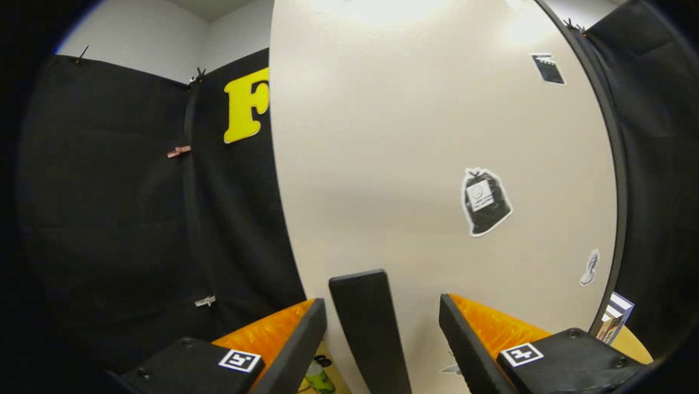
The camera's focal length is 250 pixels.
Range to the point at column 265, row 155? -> 83.3 centimetres
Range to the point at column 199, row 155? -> 88.0 centimetres
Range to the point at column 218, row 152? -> 87.1 centimetres
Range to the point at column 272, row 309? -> 81.9 centimetres
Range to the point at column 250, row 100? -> 84.4 centimetres
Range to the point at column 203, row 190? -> 87.0 centimetres
